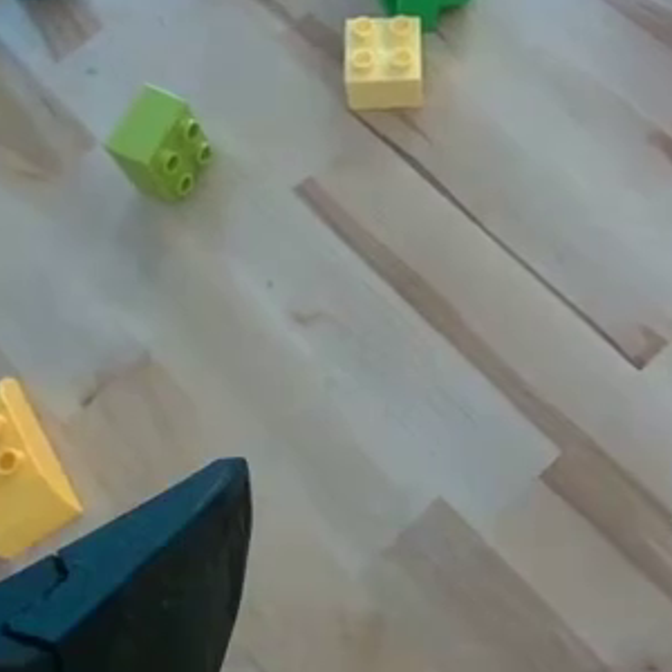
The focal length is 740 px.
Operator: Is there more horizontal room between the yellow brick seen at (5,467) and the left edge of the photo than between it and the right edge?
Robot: no
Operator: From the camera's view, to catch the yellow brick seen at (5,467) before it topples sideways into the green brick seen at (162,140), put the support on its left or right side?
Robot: right
